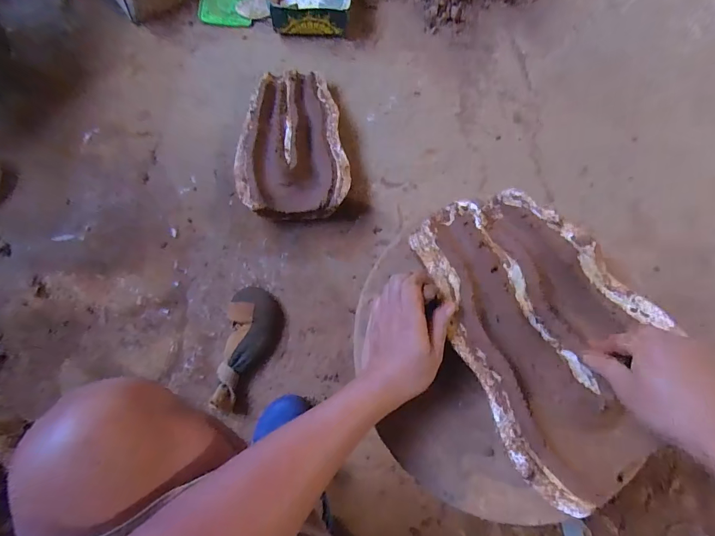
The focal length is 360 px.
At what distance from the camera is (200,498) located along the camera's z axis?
0.285 meters

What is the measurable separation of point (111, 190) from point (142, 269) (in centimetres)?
18.7

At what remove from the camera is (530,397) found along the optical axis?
16.21 inches

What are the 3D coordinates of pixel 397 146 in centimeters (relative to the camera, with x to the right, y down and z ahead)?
(9.1, -28.1, 82.6)

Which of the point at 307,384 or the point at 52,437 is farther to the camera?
the point at 307,384

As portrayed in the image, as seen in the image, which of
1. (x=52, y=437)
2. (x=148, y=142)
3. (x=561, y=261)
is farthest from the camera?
(x=148, y=142)

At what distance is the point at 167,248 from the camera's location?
742mm

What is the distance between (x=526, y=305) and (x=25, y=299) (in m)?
0.897

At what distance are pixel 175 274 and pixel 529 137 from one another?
853 mm

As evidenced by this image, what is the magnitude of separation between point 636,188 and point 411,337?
0.770 m

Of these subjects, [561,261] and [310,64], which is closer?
[561,261]

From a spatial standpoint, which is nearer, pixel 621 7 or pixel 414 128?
pixel 414 128

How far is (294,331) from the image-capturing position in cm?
72.2

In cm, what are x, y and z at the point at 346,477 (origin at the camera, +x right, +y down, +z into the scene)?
(-2.1, 38.8, 66.1)

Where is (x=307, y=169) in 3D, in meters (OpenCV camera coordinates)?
(-0.104, -0.203, 0.740)

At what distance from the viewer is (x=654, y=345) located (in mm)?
333

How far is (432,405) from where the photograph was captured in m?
0.440

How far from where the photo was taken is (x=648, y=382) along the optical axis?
32.7cm

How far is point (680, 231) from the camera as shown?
32.64 inches

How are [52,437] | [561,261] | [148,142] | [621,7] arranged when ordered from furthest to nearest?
[621,7], [148,142], [561,261], [52,437]

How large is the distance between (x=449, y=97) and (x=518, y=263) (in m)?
0.588

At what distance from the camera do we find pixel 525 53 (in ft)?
2.944

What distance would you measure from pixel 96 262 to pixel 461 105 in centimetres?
87.7
